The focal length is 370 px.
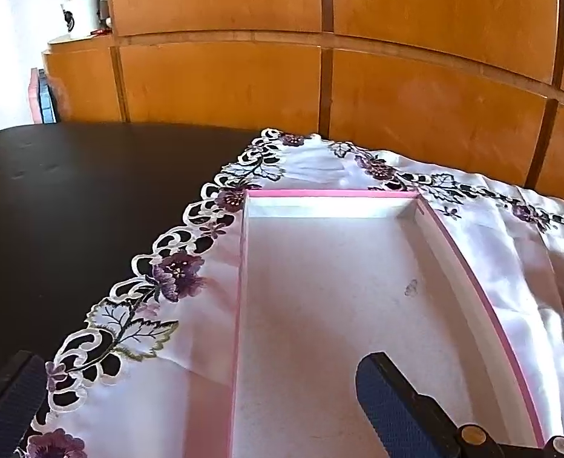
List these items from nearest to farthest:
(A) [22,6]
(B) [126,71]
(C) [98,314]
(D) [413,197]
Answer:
(C) [98,314] < (D) [413,197] < (B) [126,71] < (A) [22,6]

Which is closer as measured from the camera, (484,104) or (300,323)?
(300,323)

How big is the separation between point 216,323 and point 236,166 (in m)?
0.262

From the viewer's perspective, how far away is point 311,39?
0.529 metres

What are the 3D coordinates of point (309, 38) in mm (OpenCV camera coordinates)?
(55, -294, 528)

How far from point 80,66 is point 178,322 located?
0.657m

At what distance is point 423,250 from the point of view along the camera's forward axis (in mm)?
347

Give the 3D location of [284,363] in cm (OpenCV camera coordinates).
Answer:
(0.4, 9.0, 24.0)

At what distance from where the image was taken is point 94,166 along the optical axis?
49.5cm

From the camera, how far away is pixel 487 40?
44.9 cm

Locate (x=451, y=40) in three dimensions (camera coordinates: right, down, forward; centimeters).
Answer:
(27.0, -27.8, 46.8)

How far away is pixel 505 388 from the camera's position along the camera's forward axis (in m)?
0.210

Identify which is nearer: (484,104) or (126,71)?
(484,104)

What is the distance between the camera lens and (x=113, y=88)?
644mm

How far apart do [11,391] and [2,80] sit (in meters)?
1.833

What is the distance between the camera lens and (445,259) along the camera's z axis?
321 mm

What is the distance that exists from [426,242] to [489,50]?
0.347m

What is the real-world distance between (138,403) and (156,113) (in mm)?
581

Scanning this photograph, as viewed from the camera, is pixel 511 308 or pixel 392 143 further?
pixel 392 143

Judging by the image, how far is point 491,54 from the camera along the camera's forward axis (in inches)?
18.10

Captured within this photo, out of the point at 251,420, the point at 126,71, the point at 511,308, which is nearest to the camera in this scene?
the point at 251,420

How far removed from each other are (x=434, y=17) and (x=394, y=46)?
3.22 inches

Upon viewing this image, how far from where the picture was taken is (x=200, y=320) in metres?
0.269
